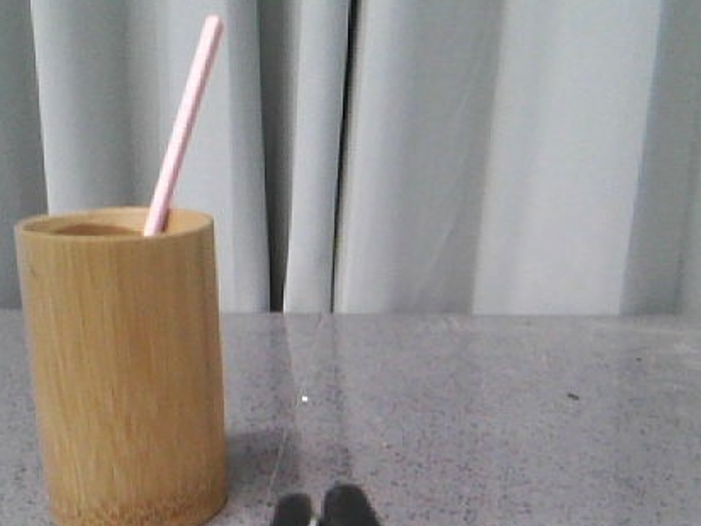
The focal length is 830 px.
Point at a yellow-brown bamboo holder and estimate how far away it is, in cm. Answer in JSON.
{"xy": [124, 374], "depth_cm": 32.7}
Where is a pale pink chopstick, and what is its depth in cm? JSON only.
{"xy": [182, 123], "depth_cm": 38.7}
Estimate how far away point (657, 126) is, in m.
0.649
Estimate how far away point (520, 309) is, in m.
0.717
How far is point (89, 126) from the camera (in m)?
0.688
